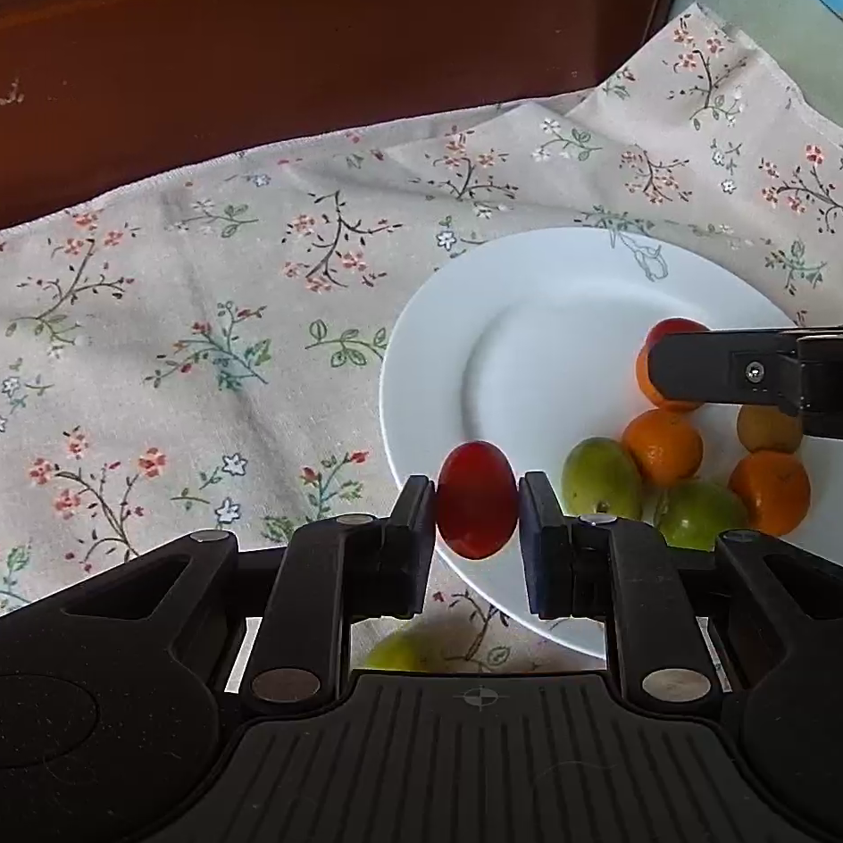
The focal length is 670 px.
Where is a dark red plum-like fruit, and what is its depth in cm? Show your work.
Position in the image: (478, 500)
Edge pixels: (476, 441), (476, 559)
Apparent span = 559 - 441 = 118 px
Physical span ~ 2.7 cm
Depth = focal length * physical span / apparent span = 670 * 2.7 / 118 = 15.3 cm
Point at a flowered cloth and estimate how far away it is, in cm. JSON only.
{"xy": [36, 339], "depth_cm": 23.0}
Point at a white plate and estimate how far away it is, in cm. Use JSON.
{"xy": [446, 357], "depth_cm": 25.6}
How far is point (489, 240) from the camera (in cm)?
29.8
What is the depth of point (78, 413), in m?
0.217
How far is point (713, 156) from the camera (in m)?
0.386
